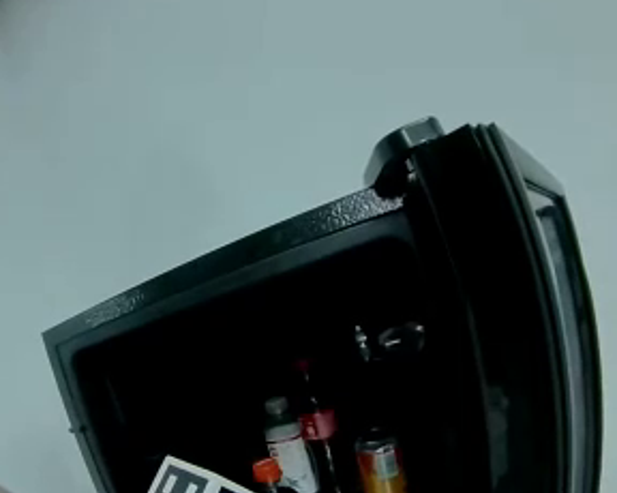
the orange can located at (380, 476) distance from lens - 38.5 centimetres
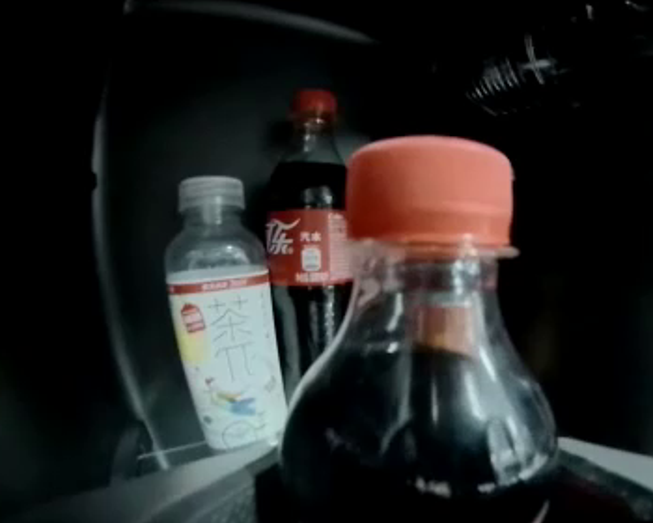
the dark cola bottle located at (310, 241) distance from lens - 17.4 centimetres
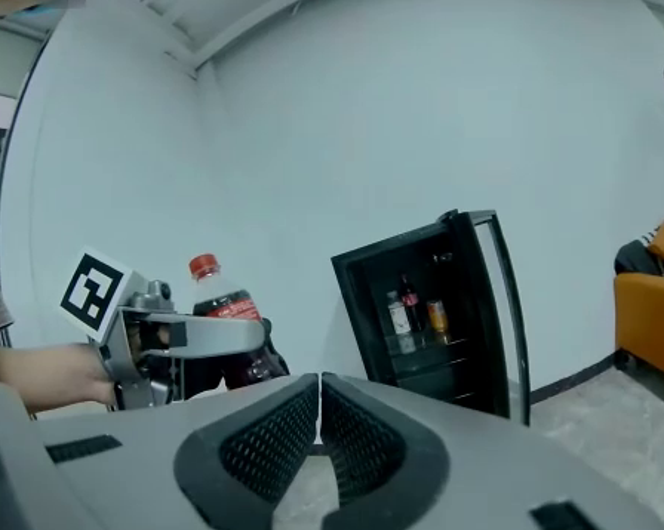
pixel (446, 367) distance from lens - 83.6 centimetres
